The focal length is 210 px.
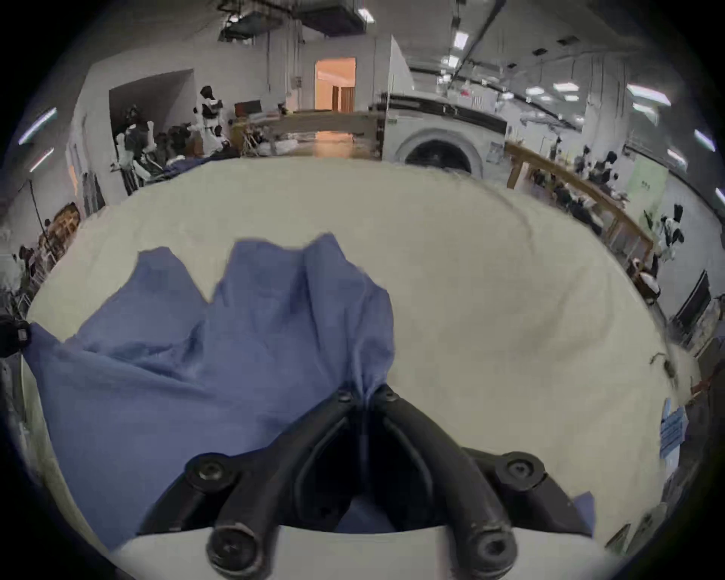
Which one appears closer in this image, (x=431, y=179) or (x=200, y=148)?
(x=431, y=179)

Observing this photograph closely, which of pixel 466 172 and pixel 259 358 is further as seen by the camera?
pixel 466 172

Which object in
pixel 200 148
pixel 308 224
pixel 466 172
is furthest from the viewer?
pixel 200 148

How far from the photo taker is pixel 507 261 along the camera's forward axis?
250 millimetres

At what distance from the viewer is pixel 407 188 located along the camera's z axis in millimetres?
410

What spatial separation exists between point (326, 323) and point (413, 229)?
20.4 cm

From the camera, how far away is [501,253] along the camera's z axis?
262mm

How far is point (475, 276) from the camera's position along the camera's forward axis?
0.731 ft

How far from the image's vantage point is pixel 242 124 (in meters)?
0.962

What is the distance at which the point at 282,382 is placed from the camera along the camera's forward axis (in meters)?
0.122

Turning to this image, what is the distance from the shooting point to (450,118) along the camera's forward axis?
72.2cm

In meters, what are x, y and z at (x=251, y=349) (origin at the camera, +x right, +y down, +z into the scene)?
(-0.077, 0.041, 0.132)

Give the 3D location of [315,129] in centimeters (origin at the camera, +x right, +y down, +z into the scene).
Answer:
(-28.4, -96.5, 103.7)

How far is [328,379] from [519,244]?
1.142 feet

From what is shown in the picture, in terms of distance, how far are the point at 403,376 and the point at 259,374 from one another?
0.325ft

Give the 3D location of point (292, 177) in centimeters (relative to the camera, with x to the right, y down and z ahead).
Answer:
(-16.6, -27.0, 45.0)

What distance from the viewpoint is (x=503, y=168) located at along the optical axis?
0.819 m

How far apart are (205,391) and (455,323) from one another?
8.00 inches

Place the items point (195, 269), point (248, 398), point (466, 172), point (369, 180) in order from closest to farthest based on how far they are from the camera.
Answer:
point (248, 398) → point (195, 269) → point (369, 180) → point (466, 172)

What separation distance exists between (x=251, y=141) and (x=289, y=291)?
4.628 meters

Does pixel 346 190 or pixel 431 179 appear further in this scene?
pixel 431 179

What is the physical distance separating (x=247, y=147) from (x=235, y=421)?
15.647 feet

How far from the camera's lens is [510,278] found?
0.227 m
